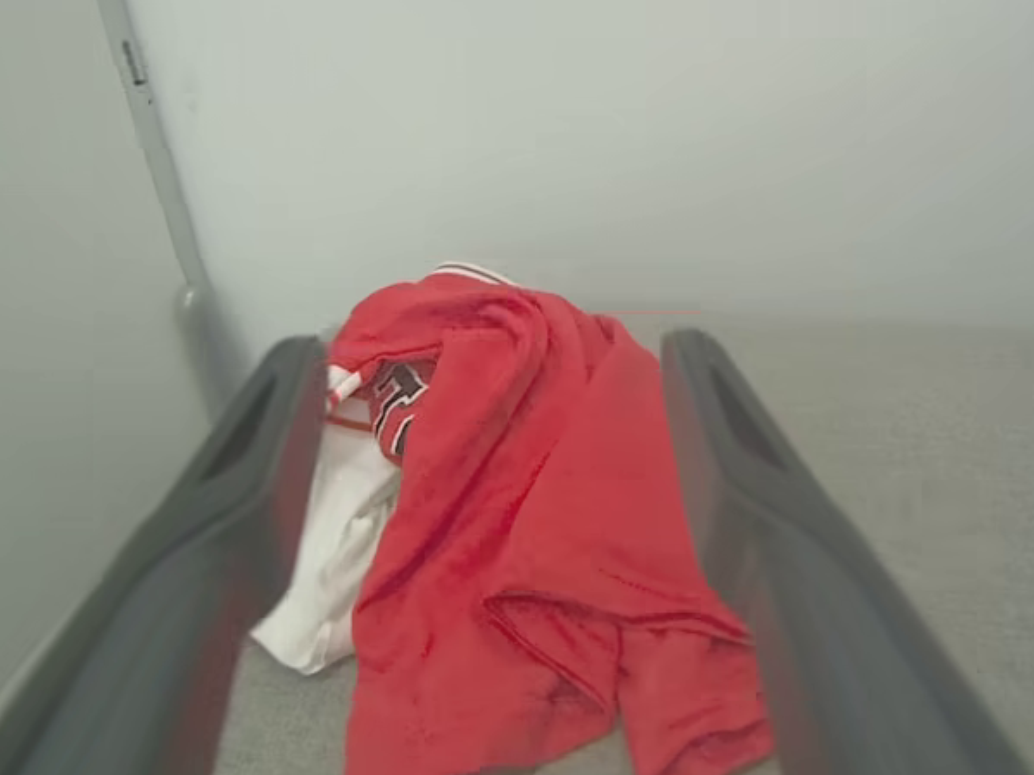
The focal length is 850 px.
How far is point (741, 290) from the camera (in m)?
0.662
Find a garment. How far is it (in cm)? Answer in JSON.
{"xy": [301, 632], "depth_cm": 28.1}
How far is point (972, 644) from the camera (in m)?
0.268
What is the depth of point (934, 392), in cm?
39.1
